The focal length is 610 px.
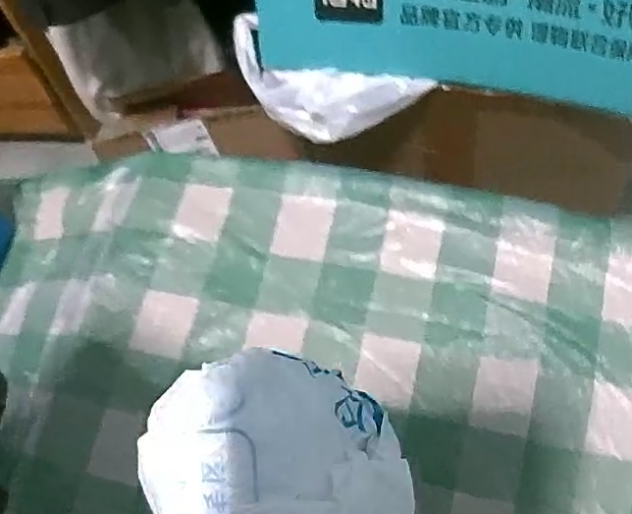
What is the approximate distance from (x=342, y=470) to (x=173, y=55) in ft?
2.611

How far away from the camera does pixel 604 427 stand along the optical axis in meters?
0.262

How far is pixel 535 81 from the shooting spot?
430 millimetres

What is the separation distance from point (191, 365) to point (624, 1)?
381 mm

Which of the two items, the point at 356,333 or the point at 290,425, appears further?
the point at 356,333

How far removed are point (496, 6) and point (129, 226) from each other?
0.295 m

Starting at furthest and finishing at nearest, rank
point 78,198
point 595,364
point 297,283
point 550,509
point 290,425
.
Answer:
point 78,198, point 297,283, point 595,364, point 550,509, point 290,425

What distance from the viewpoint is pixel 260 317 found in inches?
12.28

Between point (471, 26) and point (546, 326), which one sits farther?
point (471, 26)

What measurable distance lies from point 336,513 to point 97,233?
0.952 feet

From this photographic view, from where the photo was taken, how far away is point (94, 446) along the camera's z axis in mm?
279

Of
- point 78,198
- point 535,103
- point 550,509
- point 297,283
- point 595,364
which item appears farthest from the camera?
point 535,103

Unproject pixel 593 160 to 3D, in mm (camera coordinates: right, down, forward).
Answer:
(249, -98, 509)

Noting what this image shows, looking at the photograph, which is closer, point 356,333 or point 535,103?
point 356,333

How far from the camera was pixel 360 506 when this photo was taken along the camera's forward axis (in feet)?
0.322

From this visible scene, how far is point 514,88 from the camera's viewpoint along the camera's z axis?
43.9 centimetres

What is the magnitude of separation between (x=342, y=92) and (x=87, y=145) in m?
0.637

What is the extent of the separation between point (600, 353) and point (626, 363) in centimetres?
1.5

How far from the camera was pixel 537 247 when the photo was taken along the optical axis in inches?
11.86

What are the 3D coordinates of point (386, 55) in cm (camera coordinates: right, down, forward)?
(5.4, -15.8, 45.0)

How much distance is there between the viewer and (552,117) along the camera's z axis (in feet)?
1.533

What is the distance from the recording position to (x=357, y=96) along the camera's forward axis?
46.3 centimetres

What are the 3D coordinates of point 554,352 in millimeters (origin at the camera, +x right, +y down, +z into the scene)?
(119, 43, 282)
